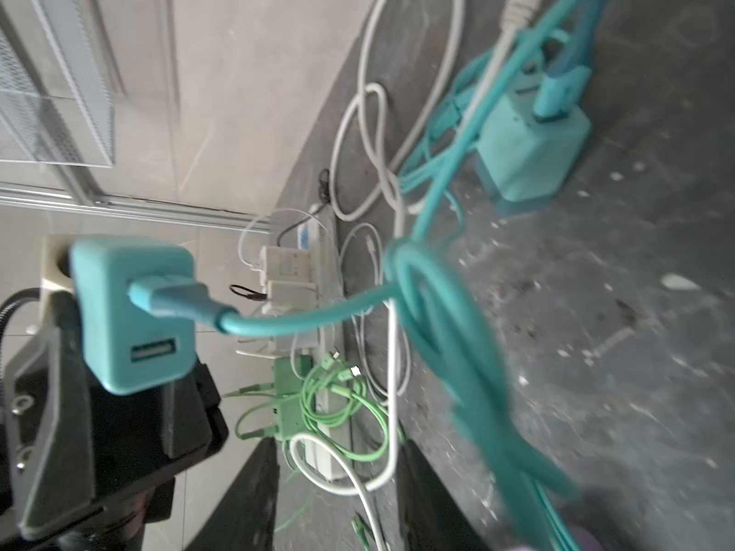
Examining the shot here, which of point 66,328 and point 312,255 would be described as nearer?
point 66,328

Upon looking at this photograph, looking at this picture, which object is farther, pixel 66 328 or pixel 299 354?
pixel 299 354

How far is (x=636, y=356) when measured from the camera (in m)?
0.14

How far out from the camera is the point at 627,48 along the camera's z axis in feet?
0.47

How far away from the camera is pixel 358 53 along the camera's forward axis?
1.226 feet

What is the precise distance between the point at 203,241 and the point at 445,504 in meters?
0.86

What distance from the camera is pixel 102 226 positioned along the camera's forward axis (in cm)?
67.8

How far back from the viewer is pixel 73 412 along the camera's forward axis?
96 mm

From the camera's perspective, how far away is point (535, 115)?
139 mm

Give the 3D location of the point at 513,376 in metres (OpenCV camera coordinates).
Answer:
(0.080, 0.053, 0.181)

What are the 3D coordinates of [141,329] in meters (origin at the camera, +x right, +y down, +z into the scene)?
(-0.067, 0.015, 0.085)

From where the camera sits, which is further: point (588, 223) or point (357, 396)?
point (357, 396)

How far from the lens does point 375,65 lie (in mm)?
332

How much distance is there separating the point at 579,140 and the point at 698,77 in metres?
0.04

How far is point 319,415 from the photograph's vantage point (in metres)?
0.33

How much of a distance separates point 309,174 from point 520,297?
427 mm

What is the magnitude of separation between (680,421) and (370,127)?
12.24 inches
